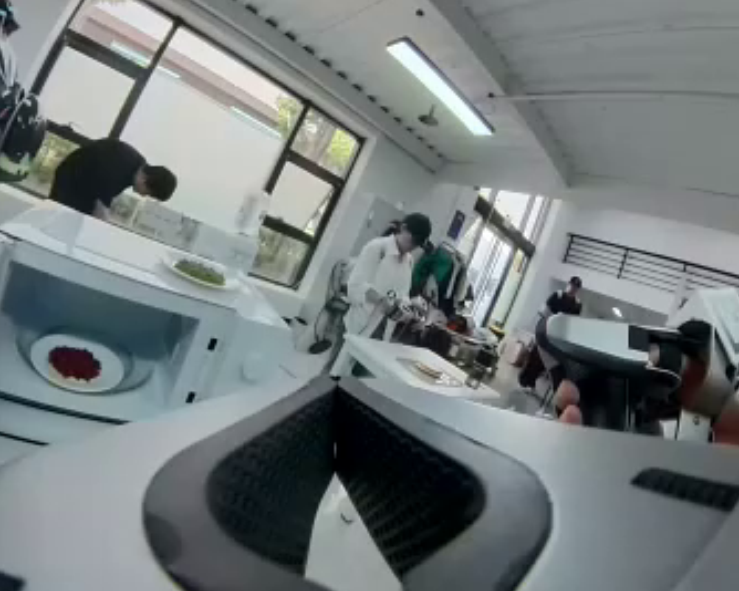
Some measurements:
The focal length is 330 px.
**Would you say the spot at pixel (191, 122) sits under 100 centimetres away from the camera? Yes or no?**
no

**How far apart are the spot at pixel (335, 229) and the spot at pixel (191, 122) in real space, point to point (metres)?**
Roughly 2.083 metres in a straight line.

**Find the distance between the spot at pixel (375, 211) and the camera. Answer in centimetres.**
Roughly 368.8 centimetres.

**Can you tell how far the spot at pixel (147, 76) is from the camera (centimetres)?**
Looks like 230.3 centimetres.

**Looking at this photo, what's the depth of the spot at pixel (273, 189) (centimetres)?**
The spot at pixel (273, 189) sits about 362.3 centimetres away.

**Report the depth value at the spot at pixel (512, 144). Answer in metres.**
Roughly 3.292 metres.

